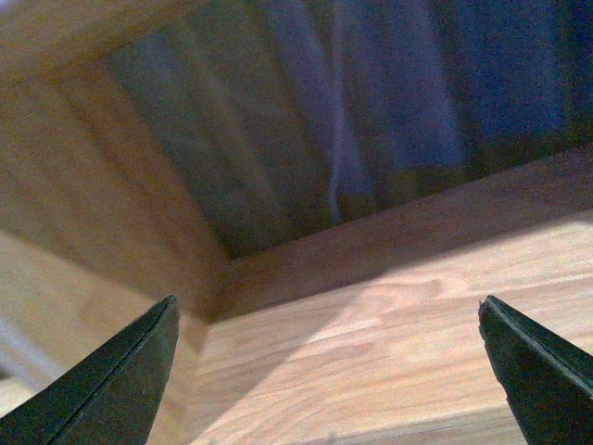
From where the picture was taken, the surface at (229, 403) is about 36.0 centimeters away.
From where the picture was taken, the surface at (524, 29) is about 46.0 centimeters away.
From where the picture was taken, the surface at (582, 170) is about 44.4 centimeters away.
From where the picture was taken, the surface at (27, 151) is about 29.1 centimeters away.
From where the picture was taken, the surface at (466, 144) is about 54.6 centimeters away.
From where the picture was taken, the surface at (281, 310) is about 44.7 centimeters away.
